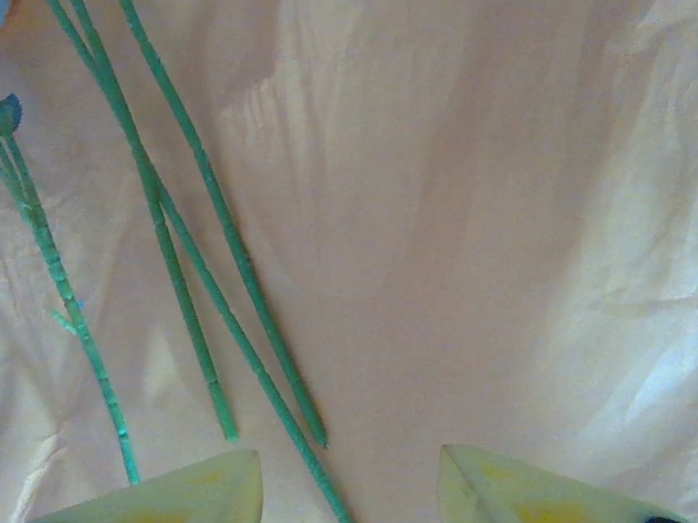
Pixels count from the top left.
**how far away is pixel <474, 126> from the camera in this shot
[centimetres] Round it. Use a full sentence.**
The range from the camera to pixel <474, 126> is 19cm.

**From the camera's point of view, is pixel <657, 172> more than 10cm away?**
Yes

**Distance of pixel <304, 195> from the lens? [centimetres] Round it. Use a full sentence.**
From where the picture was taken, pixel <304, 195> is about 21cm away.

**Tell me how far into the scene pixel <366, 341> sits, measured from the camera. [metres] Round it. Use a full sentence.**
The estimated depth of pixel <366, 341> from the camera is 0.21m.

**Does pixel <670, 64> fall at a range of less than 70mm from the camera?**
No

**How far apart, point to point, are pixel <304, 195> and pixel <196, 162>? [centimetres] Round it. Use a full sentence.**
Between pixel <304, 195> and pixel <196, 162>, the distance is 6cm.

